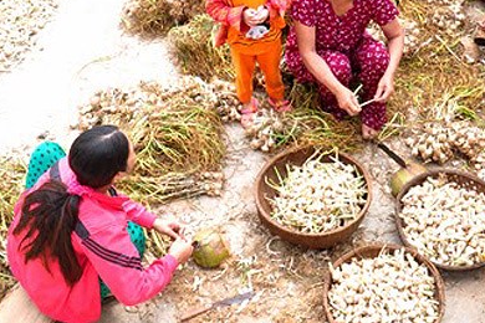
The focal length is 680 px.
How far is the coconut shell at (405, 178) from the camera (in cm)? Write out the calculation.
Opposite edges: (392, 194), (424, 166)
Physical size ~ 21.7 cm
Size in pixels = sqrt((424 - 392)**2 + (194 - 166)**2) = 43 px
Distance = focal length * physical size / size in pixels = 680 * 21.7 / 43 = 343.2 cm
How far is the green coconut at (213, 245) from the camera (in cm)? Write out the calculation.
Opposite edges: (211, 227), (211, 268)
Physical size ~ 19.2 cm
Size in pixels = 268 - 227 = 41 px
Distance = focal length * physical size / size in pixels = 680 * 19.2 / 41 = 318.4 cm
